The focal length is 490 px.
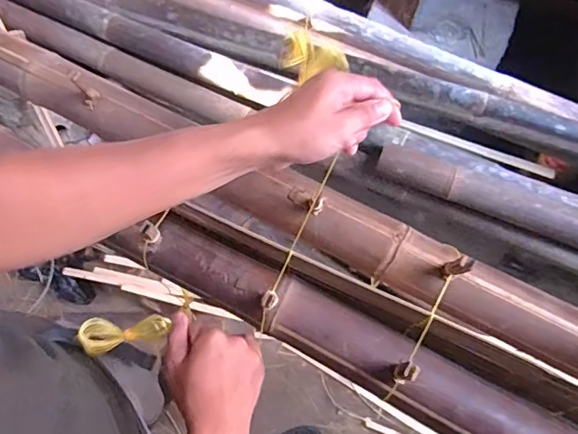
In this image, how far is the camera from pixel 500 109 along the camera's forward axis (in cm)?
111.3

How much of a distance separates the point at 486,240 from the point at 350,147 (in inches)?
30.29

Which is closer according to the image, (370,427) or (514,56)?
(370,427)

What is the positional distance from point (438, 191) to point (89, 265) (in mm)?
1030

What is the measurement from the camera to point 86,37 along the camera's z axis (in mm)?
1285

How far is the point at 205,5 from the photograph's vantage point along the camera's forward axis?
54.18 inches

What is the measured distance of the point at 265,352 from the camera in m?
1.402

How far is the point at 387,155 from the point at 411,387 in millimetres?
636

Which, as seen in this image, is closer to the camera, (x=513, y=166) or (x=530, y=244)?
(x=530, y=244)

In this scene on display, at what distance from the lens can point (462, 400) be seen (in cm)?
50.3

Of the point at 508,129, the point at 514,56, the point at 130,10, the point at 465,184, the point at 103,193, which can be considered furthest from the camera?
the point at 514,56

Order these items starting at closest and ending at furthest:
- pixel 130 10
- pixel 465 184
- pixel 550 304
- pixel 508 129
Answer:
pixel 550 304 < pixel 465 184 < pixel 508 129 < pixel 130 10

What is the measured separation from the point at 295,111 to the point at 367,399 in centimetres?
115.5

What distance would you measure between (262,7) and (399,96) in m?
0.490

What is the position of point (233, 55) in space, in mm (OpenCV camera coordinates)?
(-143, -413, 1258)

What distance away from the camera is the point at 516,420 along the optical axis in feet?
1.632

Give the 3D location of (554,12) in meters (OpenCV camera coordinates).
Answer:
(1.003, -0.773, 1.895)

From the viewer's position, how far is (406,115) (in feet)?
3.836

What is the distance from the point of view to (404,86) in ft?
3.790

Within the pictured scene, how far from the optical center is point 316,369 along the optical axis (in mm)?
1404

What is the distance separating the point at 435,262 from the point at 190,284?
0.883ft

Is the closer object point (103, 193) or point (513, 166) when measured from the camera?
point (103, 193)

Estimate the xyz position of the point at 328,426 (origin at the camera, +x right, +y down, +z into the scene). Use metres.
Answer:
(0.109, 0.586, 1.383)
